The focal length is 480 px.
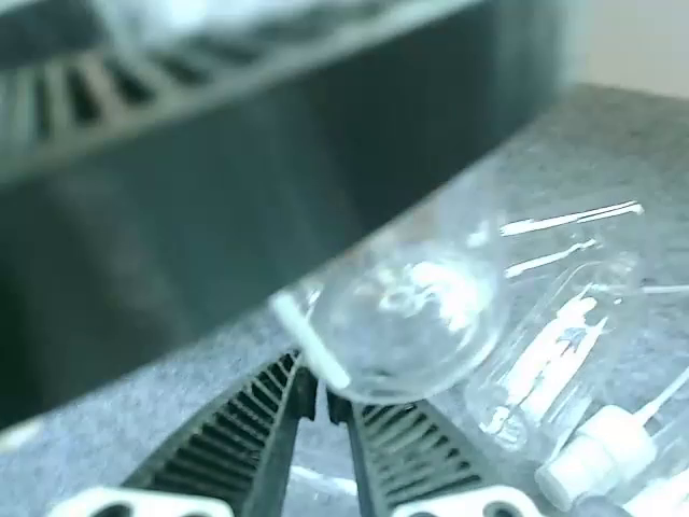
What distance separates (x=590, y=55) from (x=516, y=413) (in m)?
0.334

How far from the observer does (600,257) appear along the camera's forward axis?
0.919 ft

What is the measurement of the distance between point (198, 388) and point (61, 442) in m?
0.070

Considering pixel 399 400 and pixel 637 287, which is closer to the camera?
pixel 399 400

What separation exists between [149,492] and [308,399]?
0.046 metres

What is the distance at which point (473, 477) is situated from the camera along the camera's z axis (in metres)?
0.081

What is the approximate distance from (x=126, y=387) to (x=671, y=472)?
25.8 centimetres

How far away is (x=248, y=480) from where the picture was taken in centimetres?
8.3

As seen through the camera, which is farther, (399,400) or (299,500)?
(299,500)

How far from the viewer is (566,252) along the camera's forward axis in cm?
28.7

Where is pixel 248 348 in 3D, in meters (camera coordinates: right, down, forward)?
(-0.060, 0.049, 0.267)

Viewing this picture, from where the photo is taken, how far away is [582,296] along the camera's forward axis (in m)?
0.262

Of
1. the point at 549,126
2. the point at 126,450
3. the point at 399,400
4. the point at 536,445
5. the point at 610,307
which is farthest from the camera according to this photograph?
the point at 549,126

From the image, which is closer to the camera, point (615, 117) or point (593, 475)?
point (593, 475)

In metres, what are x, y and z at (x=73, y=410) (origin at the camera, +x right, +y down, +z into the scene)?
(-0.147, 0.079, 0.253)

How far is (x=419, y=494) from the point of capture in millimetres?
78

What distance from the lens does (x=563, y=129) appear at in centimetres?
37.9

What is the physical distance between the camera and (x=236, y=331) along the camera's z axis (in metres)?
0.277

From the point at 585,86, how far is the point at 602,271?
0.225 metres

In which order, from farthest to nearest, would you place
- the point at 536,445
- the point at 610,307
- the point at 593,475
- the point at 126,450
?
the point at 610,307
the point at 126,450
the point at 536,445
the point at 593,475

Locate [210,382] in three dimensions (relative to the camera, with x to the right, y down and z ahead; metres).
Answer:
(-0.076, 0.065, 0.254)

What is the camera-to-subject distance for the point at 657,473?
19.4 cm

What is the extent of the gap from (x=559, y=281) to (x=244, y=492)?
23.4 centimetres
